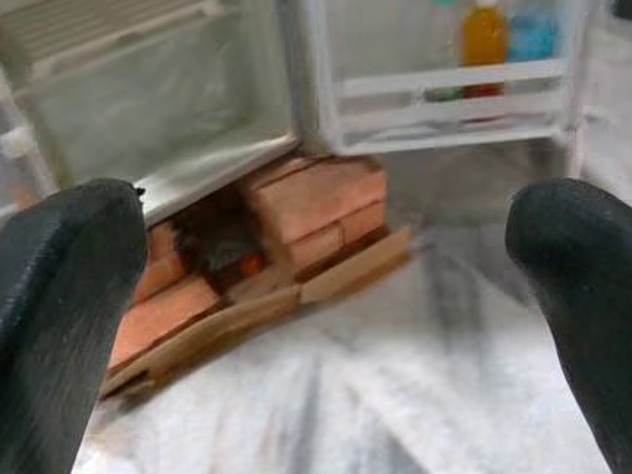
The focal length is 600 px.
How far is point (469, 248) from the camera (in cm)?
109.2
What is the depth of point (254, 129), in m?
1.05
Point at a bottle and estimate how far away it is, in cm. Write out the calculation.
Pixel: (533, 28)
Endpoints: (514, 15), (555, 19)
Span in the image = √((555 - 514)² + (19 - 15)²) = 41 px
Actual span ≈ 5.5 cm
Distance = focal length × actual span / span in the image = 600 × 5.5 / 41 = 80.5 cm
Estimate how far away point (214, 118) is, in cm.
102.7
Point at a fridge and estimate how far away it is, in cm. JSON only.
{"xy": [173, 3], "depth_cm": 92.2}
